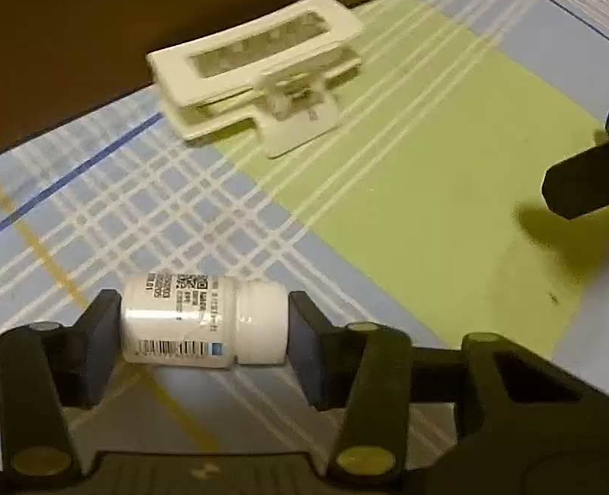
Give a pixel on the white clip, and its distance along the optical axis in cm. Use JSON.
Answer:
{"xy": [263, 82], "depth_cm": 18.1}

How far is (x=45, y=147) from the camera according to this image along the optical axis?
7.14 inches

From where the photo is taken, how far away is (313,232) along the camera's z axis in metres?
0.18

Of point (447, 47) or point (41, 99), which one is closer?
point (41, 99)

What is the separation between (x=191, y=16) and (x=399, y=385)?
0.15 meters

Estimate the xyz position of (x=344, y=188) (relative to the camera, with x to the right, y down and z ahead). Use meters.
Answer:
(0.014, -0.020, 0.191)

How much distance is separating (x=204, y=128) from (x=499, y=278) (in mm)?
115

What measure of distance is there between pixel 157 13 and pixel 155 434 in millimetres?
135

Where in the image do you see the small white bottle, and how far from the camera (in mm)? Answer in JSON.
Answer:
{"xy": [204, 321], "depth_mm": 134}

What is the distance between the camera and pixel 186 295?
0.14 metres

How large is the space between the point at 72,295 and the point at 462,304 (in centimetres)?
12.3

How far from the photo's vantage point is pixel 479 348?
0.10 m

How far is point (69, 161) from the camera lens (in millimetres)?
180

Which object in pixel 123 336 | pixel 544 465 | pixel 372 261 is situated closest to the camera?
pixel 544 465

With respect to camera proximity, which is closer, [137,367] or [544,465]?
[544,465]

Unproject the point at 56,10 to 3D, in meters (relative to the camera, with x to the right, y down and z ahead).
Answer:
(-0.073, -0.071, 0.144)

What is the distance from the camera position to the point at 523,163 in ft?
0.68

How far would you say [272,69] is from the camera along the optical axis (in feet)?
0.60

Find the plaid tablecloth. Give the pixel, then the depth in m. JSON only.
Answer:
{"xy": [405, 216], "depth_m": 0.189}

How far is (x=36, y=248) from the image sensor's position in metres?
0.16
